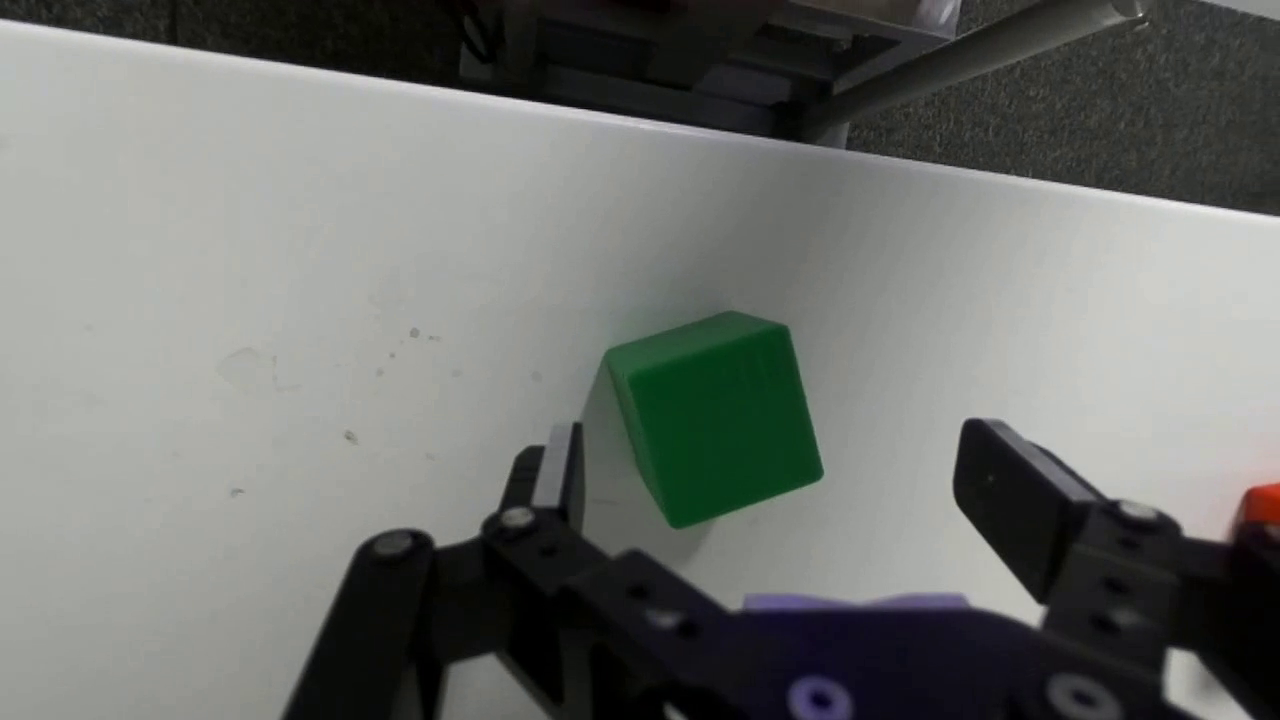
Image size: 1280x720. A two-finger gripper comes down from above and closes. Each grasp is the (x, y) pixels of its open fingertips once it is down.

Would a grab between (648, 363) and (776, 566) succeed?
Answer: No

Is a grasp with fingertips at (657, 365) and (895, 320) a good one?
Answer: No

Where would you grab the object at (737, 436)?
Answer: [[671, 277], [733, 525]]

